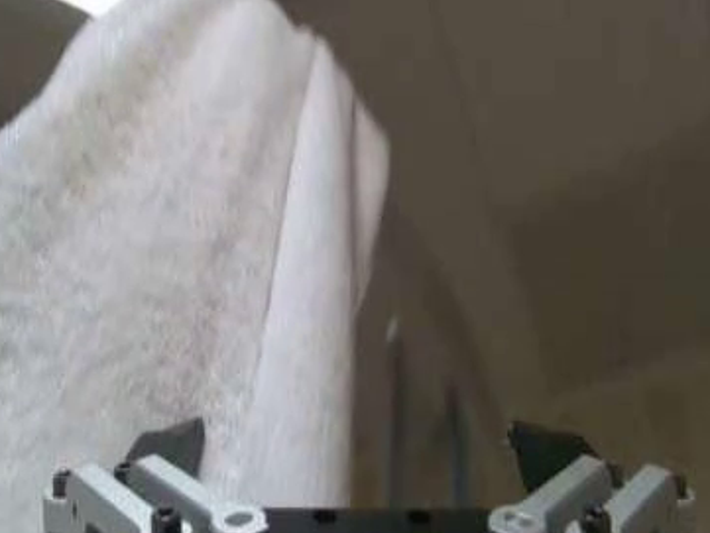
(1) Can you tell me which is farther away, point <368, 36> or point <516, 290>? Reply in plain English.
Solution: Comparing point <516, 290> and point <368, 36>, the more distant object is point <516, 290>.
(2) Give me the range from the camera to point <512, 296>. Reply in plain English.
Solution: The camera is separated from point <512, 296> by 37.8 inches.
(3) How far back from the lens is point <514, 126>? Reply in plain English.
Solution: The range from the camera to point <514, 126> is 33.4 inches.
(4) If you stretched a string from point <600, 223> straight to point <514, 126>, how long would it be? Reply in plain English.
Solution: The distance from point <600, 223> to point <514, 126> is 6.6 inches.
(5) Could you estimate how far point <490, 95> is from the camera? Reply in plain English.
Solution: The camera sees point <490, 95> at a depth of 32.8 inches.
(6) How far is point <512, 296> from point <638, 264>? Reply in plain English.
Solution: As the crow flies, point <512, 296> to point <638, 264> is 6.9 inches.
